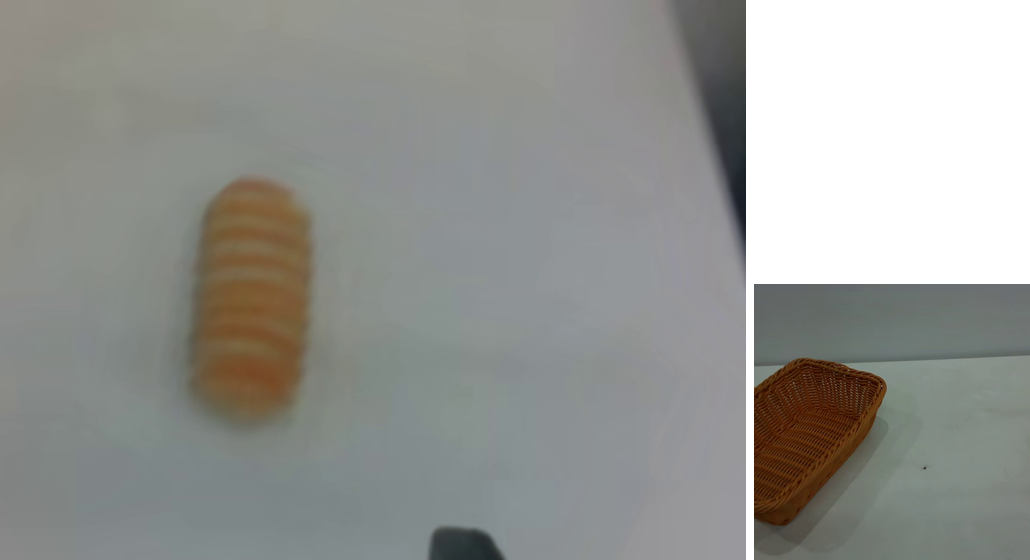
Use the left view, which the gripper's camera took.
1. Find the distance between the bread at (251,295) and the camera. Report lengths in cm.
46.6 centimetres
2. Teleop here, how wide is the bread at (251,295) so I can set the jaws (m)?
0.062 metres
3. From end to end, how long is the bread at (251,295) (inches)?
5.5 inches
